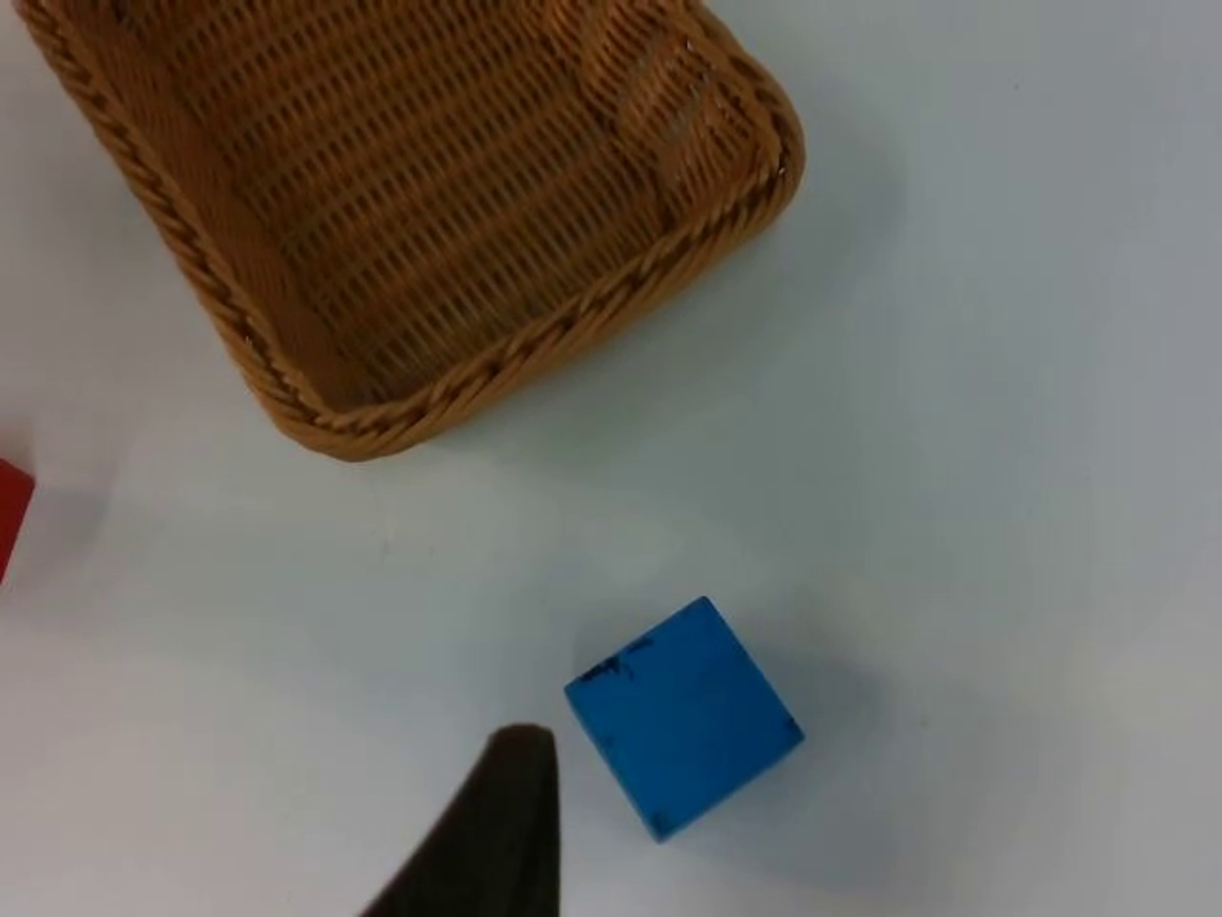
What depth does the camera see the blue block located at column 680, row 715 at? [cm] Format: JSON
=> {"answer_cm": 32.6}
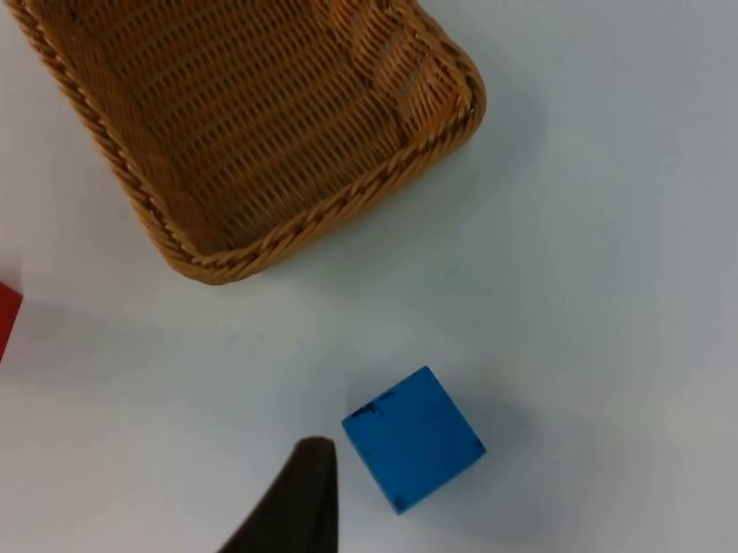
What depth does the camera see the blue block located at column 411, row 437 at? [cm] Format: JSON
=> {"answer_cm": 32.6}
